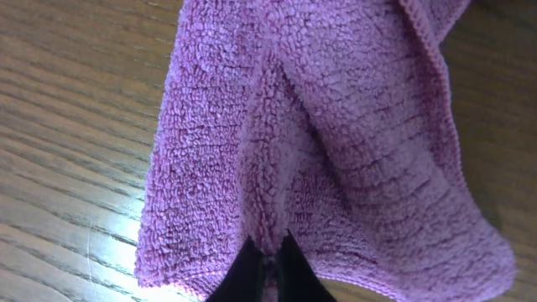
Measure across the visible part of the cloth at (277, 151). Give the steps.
Real size ≈ 12.5 cm
Opposite edges: (153, 151), (459, 151)
Size in the image = 459 - 153 = 306 px
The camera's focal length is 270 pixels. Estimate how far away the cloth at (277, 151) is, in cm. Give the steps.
Depth = focal length × real size / size in the image = 270 × 12.5 / 306 = 11.0 cm
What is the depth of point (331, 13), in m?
0.10
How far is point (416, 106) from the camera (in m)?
0.11
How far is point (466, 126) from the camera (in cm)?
11.6
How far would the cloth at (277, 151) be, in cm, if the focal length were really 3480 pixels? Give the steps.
Depth = focal length × real size / size in the image = 3480 × 12.5 / 306 = 142.2 cm
